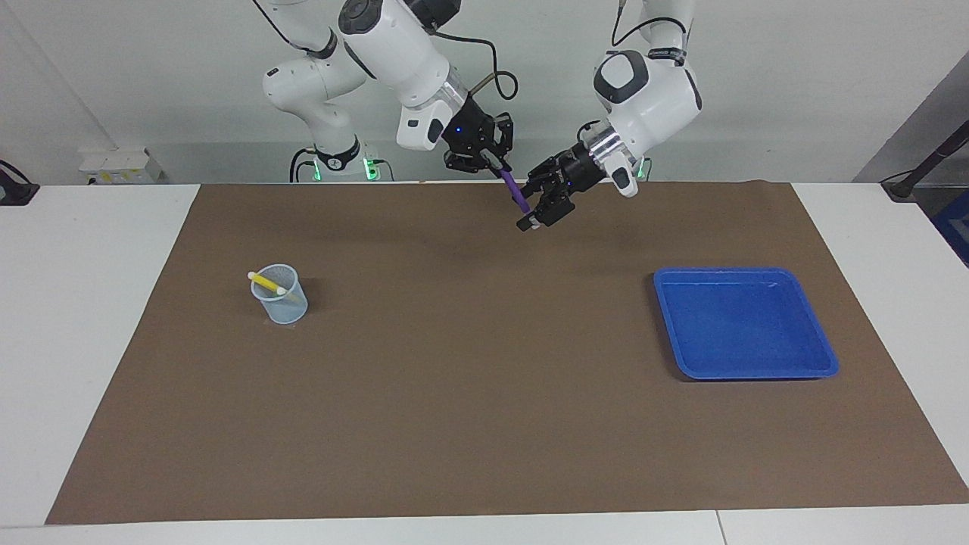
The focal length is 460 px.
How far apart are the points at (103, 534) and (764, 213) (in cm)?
153.2
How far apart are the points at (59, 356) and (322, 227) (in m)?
0.575
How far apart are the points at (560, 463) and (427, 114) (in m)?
0.634
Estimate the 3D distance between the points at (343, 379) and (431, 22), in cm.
65.6
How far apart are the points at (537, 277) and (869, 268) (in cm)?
79.8
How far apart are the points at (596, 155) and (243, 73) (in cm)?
143.2
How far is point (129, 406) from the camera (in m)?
0.879
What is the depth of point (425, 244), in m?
1.118
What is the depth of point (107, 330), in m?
0.968
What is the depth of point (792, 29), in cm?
159.2
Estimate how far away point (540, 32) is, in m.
1.554
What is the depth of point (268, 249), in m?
1.102
